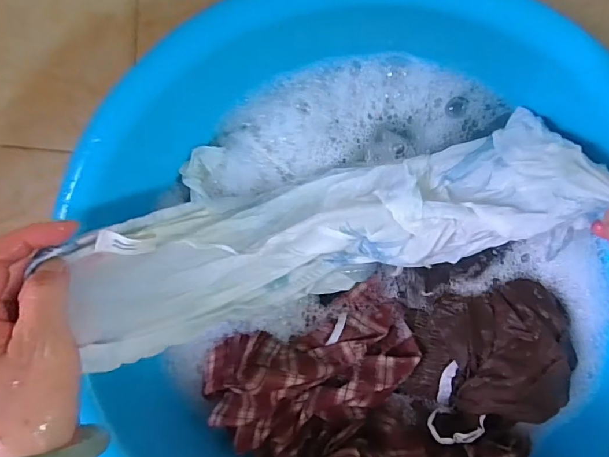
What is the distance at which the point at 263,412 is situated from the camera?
40.1 centimetres

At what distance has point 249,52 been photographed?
36.8 centimetres

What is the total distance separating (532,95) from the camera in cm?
35.3

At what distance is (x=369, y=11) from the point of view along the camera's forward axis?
352 millimetres

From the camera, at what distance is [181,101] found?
374 mm

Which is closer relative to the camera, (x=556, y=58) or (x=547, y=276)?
(x=556, y=58)

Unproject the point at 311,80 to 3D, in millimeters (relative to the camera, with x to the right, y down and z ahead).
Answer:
(8, -135, 403)

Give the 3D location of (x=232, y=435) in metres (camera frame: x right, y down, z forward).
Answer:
(-0.065, 0.197, 0.437)

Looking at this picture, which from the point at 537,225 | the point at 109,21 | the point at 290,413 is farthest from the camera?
the point at 109,21

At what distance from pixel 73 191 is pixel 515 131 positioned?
34.5cm

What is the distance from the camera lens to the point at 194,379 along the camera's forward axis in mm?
440

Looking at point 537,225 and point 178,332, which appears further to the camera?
point 178,332

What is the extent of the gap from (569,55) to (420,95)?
0.409 feet

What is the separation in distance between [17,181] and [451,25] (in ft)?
1.618

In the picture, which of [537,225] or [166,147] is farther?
[166,147]

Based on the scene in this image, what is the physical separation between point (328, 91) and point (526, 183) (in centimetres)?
19.4

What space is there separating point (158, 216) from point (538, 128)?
0.985 ft

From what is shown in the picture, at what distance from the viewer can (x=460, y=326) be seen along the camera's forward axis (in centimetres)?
39.4

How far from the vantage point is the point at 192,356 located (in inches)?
17.54

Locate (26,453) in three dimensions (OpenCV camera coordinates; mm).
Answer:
(-136, 112, 245)

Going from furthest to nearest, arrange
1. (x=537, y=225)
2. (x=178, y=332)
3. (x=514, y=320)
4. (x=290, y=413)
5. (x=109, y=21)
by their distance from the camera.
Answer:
(x=109, y=21) > (x=290, y=413) > (x=514, y=320) > (x=178, y=332) > (x=537, y=225)

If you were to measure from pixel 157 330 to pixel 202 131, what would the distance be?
0.183m

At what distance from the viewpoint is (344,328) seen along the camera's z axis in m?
0.408
